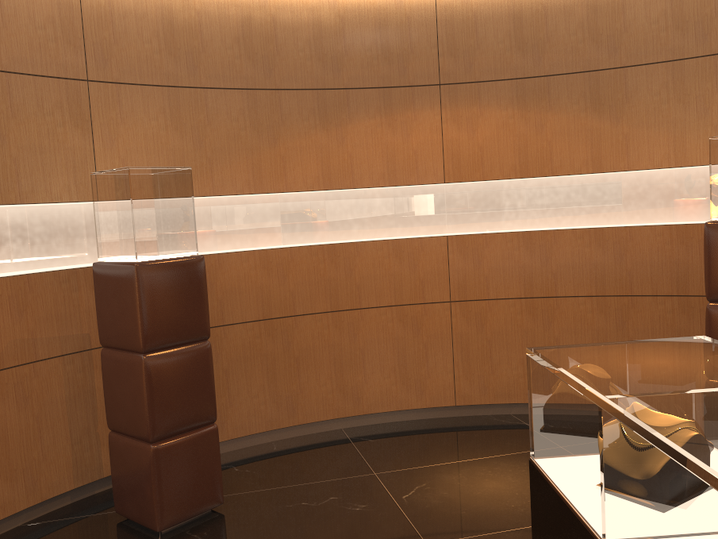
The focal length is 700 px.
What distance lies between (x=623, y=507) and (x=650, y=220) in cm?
394

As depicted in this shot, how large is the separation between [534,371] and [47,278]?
3056mm

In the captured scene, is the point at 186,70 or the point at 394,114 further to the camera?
the point at 394,114

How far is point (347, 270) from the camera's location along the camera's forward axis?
536 cm

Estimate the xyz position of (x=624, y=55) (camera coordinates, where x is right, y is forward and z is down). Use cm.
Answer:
(191, 511, -154)

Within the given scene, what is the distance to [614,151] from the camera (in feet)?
17.1

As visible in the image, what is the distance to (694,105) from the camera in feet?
16.3

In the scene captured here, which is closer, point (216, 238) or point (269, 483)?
point (269, 483)

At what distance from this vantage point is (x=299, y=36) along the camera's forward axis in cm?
512

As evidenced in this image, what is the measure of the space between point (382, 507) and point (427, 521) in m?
0.31

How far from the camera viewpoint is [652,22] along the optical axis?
501 centimetres

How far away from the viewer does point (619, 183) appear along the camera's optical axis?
17.1 feet

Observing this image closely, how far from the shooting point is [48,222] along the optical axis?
4.14 meters

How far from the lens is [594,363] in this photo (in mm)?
2084

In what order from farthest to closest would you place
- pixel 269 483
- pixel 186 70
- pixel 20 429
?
pixel 186 70 → pixel 269 483 → pixel 20 429

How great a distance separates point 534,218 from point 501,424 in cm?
159

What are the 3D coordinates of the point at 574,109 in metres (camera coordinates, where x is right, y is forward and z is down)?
(1.59, 5.26, -1.19)

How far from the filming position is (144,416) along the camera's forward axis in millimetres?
3726

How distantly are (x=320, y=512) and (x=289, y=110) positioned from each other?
279 centimetres

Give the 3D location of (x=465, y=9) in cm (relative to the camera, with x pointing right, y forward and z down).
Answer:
(80, 530, -196)

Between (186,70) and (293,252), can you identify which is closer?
(186,70)

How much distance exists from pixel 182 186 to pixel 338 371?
212 cm

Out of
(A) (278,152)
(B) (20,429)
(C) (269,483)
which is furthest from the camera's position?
(A) (278,152)
